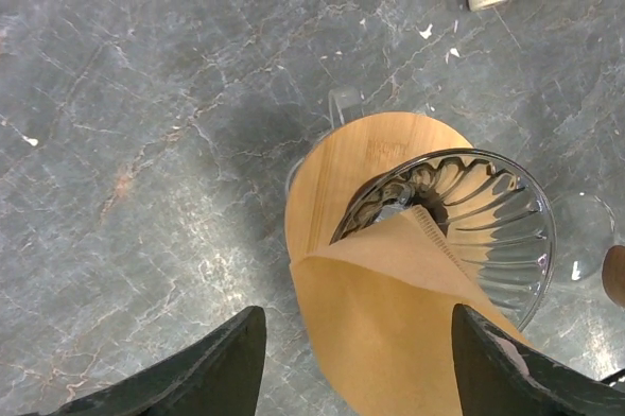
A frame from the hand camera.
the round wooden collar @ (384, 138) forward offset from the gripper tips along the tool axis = 4.7 inches
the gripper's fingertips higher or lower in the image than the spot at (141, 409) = higher
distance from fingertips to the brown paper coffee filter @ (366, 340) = 1.5 inches
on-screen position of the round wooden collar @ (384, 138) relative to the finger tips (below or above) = above
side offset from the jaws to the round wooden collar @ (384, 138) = 0.6 inches to the right
